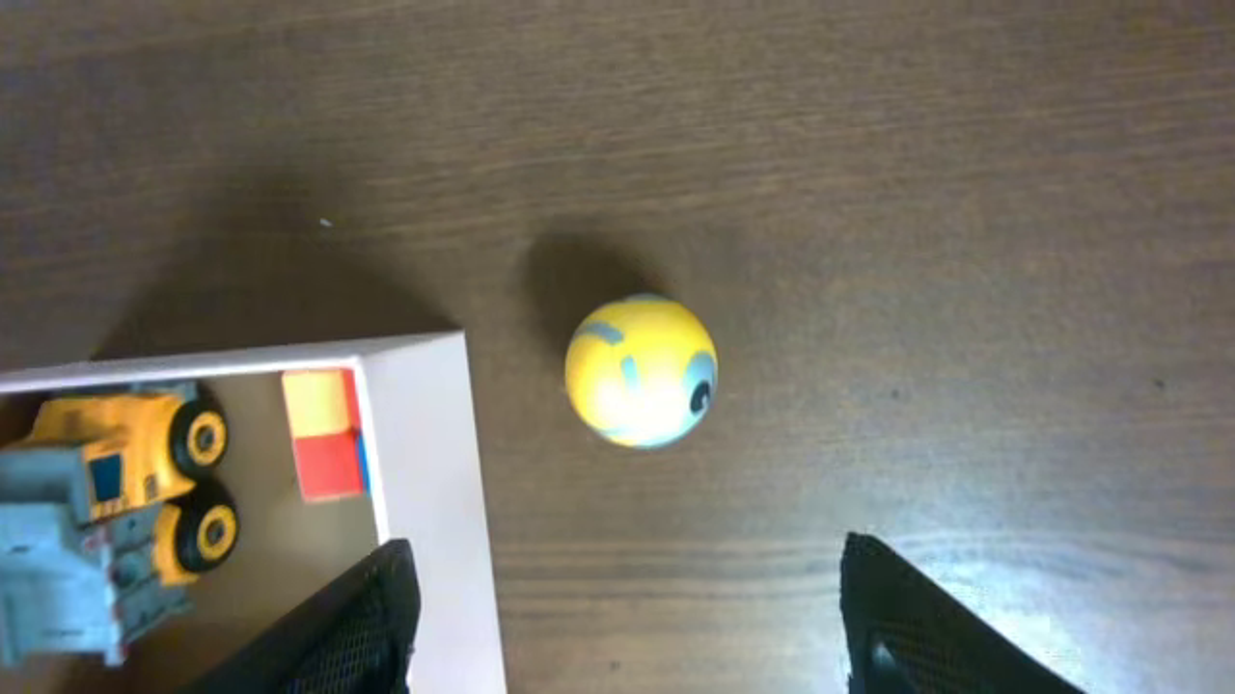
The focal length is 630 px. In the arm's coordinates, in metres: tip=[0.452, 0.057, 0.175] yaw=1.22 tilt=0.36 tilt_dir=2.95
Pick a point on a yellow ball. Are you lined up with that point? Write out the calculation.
Yellow ball: at (641, 355)
Spot straight below the gripper: (633, 418)
Gap right in the picture ≈ 0.002 m
Gap up in the picture ≈ 0.023 m
Picture right, in the arm's axes = (cos(yaw), sin(yaw)) = (cos(1.22), sin(1.22)) = (0.344, 0.939)
Picture up, in the arm's axes = (-sin(yaw), cos(yaw)) = (-0.939, 0.344)
Move = gap right * picture right + gap up * picture up = 0.002 * (0.344, 0.939) + 0.023 * (-0.939, 0.344) = (-0.021, 0.010) m
Target = tip + move = (0.452, 0.057) + (-0.021, 0.010) = (0.431, 0.067) m
Length of the move = sqrt((-0.021)^2 + 0.010^2) = 0.023 m
Lined up (within 0.02 m)? 0.023 >= 0.02, so no
